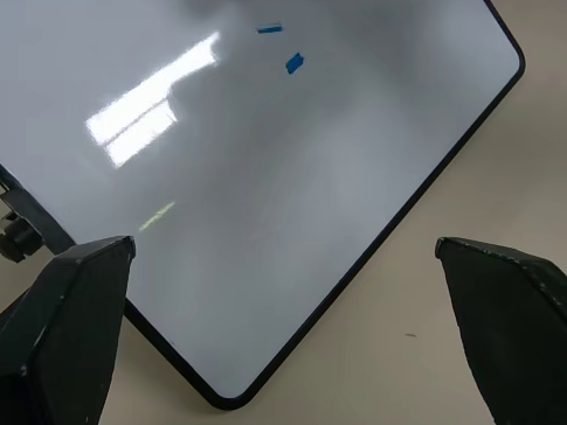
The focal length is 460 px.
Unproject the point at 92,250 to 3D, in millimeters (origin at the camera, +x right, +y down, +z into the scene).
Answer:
(-35, 7, 82)

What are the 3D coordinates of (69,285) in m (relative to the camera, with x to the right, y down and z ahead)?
(-0.032, 0.011, 0.067)

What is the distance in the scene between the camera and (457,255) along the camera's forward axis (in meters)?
0.100

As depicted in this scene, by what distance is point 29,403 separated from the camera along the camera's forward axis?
5.7 cm

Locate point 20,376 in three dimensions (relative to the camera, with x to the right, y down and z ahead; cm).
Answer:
(-3.3, 2.1, 5.5)

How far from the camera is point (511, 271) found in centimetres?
8.1

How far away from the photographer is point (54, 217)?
0.431 feet

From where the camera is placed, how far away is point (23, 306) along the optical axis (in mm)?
64

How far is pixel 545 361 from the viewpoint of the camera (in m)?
0.073

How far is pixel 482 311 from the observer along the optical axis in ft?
0.297

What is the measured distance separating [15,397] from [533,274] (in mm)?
79

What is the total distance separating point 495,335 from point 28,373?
0.253 ft

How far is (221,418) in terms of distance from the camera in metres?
0.157

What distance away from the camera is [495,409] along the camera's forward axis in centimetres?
8.7
